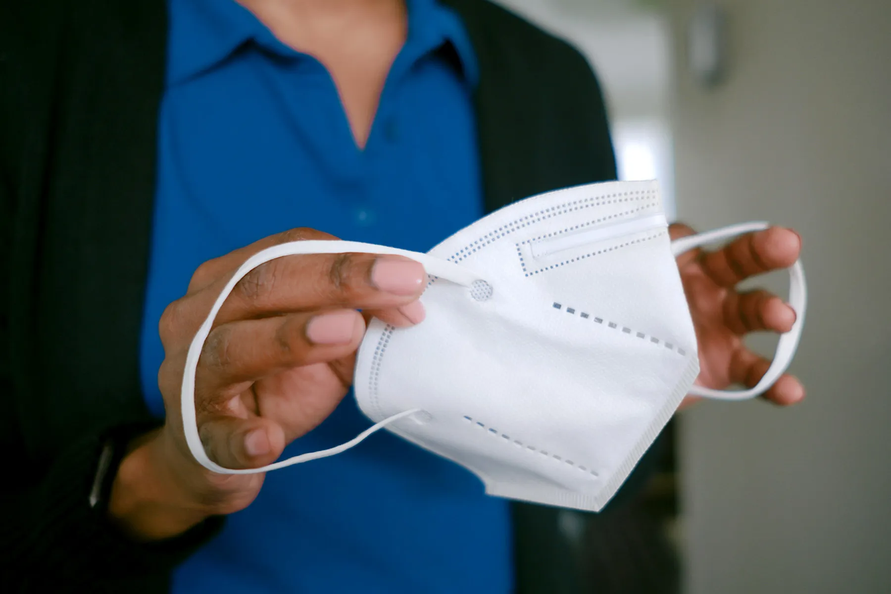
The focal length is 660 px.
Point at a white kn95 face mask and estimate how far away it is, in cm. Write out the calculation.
Location: (534, 346)
Edges: (186, 418), (801, 288)
Apparent size = sqrt((801 - 186)**2 + (418 - 288)**2) = 629 px
Real size ~ 25.0 cm
Distance = focal length * real size / apparent size = 660 * 25.0 / 629 = 26.2 cm
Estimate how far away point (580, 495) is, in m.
0.31
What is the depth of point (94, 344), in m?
0.34
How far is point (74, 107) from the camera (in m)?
0.36
